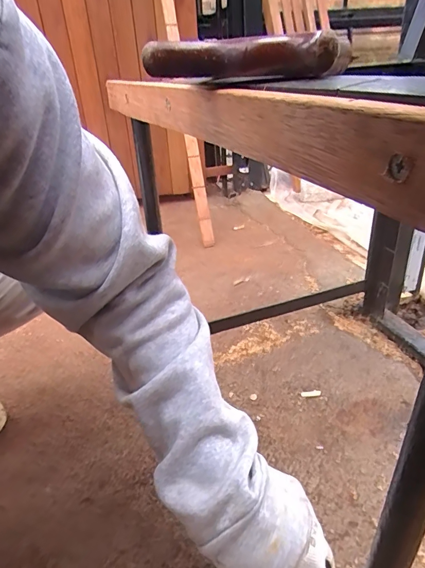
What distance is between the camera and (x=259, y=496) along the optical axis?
1.012ft

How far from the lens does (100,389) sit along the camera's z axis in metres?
0.66

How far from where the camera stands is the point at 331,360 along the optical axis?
2.209 ft

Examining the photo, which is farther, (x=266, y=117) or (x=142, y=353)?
(x=142, y=353)

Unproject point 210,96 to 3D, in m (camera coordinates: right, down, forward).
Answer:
(-0.001, -0.116, 0.243)

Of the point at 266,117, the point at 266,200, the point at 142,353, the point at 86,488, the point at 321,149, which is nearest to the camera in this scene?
the point at 321,149

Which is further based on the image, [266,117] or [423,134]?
[266,117]

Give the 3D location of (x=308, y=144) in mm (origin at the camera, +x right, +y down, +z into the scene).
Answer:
(40, -58, 165)

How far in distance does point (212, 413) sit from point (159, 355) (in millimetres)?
67

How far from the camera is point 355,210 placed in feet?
4.22

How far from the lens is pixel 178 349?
1.153ft

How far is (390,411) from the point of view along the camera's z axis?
57.6cm

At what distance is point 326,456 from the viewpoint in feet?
1.70

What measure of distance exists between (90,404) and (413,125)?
0.63 meters

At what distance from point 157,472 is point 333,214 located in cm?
116.4

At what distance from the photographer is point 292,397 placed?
612mm

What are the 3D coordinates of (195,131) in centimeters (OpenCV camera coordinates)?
(-1.2, -10.8, 28.1)

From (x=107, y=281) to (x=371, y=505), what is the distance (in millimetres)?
402

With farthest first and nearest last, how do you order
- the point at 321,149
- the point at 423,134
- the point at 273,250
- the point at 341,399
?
the point at 273,250, the point at 341,399, the point at 321,149, the point at 423,134

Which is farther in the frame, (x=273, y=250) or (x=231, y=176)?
(x=231, y=176)

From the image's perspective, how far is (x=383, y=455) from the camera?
0.51 m

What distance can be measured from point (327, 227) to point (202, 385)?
0.99 m

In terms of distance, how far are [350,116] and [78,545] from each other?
0.51 metres
